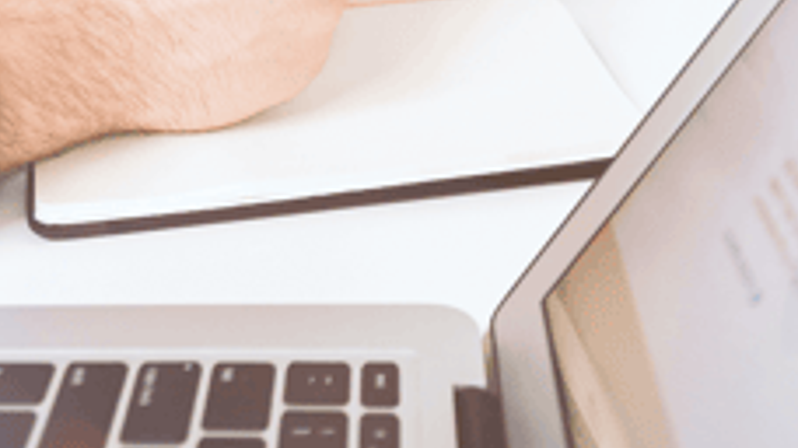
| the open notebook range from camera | 38.9 centimeters. |
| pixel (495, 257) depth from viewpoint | 32.4 centimeters. |
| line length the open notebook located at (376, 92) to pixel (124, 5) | 8.5 centimeters. |
